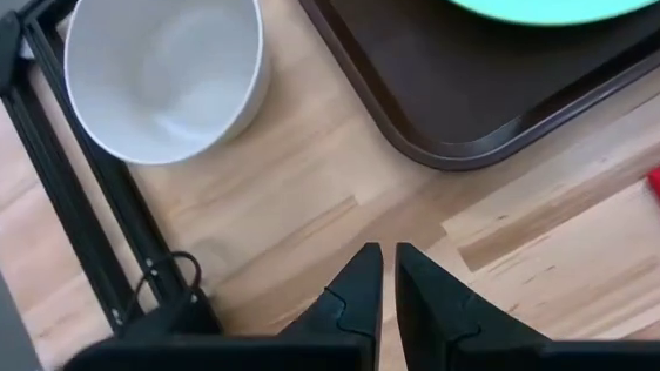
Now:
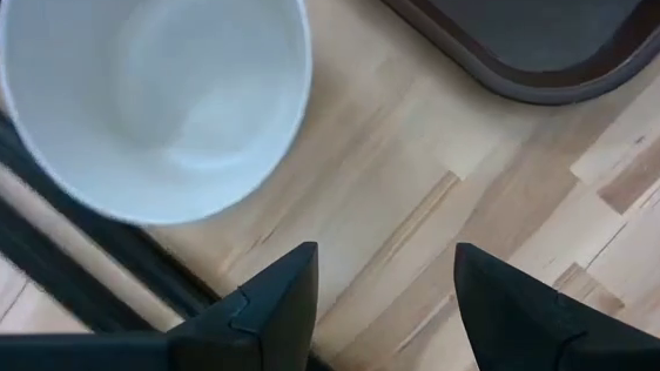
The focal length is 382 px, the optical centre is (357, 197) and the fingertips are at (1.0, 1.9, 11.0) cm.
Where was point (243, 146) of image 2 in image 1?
[205, 124]
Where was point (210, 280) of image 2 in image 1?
[159, 221]
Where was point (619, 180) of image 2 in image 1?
[478, 244]
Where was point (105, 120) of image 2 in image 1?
[123, 80]
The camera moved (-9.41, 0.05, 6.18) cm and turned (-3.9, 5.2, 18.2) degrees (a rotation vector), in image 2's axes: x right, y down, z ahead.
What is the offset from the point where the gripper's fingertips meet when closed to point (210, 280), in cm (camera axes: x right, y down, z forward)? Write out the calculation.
Same point in image 1: (159, 221)
Lens distortion: small
With the camera's turn undone = (159, 221) rotated by (3.9, -5.2, -18.2) degrees = (129, 265)
Disparity in x = 129 - 210 = -81 px
Pixels from centre = 129 - 357 = -228 px
Depth = (focal length * move right - pixels from centre * move ahead) / disparity = (382 * (-9.41) - (-228) * 6.18) / (-81) = (-3594.62 - (-1409.04)) / (-81) = -2185.58 / (-81) = 27.0 cm
Right of the camera = (x - centre x) * depth / focal length = (210 - 357) * 27.0 / 382 = -10.4 cm
Down from the camera = (y - centre y) * depth / focal length = (280 - 197) * 27.0 / 382 = 5.9 cm
From the fingertips = (right, down, depth) - fingertips = (-10.4, 5.9, 27.0) - (1.0, 1.9, 11.0) = (-11.4, 4.0, 16.0) cm
Between the fingers? no
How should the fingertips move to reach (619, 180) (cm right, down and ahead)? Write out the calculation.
Same point in image 1: (478, 244)
Lens distortion: small
With the camera's turn undone = (478, 244) rotated by (3.9, -5.2, -18.2) degrees = (445, 184)
Disparity in x = 445 - 619 = -174 px
Pixels from centre = 445 - 357 = 88 px
Depth = (focal length * move right - pixels from centre * move ahead) / disparity = (382 * (-9.41) - 88 * 6.18) / (-174) = (-3594.62 - 543.84) / (-174) = -4138.46 / (-174) = 23.8 cm
Right of the camera: about 16.6 cm
Down from the camera: about -1.1 cm
From the fingertips = (right, down, depth) - fingertips = (16.6, -1.1, 23.8) - (1.0, 1.9, 11.0) = (15.6, -3.0, 12.8) cm
Between the fingers? no
